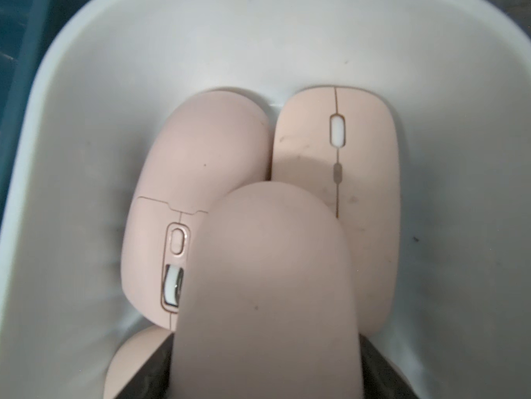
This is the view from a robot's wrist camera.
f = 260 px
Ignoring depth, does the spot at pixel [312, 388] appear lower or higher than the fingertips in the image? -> Lower.
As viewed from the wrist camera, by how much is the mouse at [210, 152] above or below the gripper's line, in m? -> Up by 0.054 meters.
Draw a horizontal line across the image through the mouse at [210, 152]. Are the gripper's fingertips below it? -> Yes.
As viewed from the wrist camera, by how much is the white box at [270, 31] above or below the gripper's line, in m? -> Up by 0.095 meters.
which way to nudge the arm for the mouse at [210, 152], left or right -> Left.
